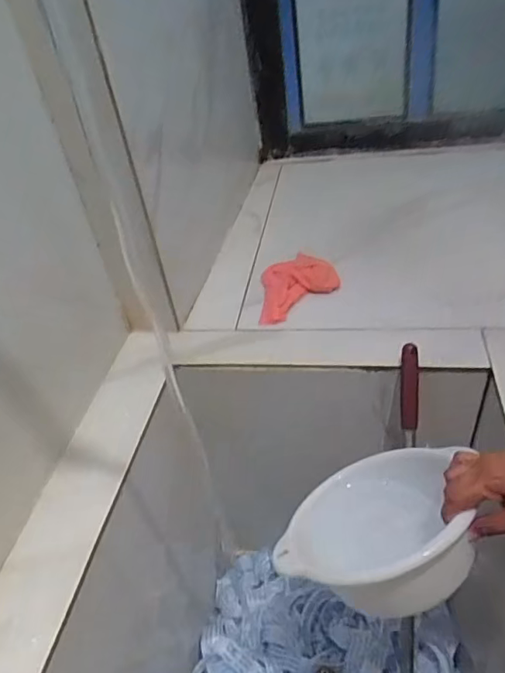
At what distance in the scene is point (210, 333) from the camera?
747 mm

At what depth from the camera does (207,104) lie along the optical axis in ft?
4.405

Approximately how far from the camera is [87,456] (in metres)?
0.589

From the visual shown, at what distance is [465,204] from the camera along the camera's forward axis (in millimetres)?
902

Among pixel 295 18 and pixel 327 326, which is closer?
pixel 327 326

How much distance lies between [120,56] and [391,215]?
675 mm

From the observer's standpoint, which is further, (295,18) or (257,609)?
(295,18)

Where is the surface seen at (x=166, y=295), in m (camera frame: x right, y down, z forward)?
(-0.120, -0.057, 0.733)

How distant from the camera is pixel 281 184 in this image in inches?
43.49

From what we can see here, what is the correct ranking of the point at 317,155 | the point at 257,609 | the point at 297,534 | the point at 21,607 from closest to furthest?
the point at 21,607 → the point at 297,534 → the point at 257,609 → the point at 317,155

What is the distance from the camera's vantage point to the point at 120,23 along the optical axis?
1.007m

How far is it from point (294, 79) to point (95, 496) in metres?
1.121

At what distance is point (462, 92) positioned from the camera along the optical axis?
103.8 cm

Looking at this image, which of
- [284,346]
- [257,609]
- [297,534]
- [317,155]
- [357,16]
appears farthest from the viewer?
[317,155]

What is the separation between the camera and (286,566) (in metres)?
0.525

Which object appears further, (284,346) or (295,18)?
(295,18)

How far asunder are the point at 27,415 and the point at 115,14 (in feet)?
2.709

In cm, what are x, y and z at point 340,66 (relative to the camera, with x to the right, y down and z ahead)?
(18.2, -55.9, 108.6)

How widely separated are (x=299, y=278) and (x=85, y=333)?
325mm

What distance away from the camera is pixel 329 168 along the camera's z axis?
1130mm

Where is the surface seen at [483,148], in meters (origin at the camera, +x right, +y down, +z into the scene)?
(0.464, -0.377, 1.054)

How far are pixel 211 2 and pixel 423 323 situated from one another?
74.8cm

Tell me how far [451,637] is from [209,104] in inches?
48.87
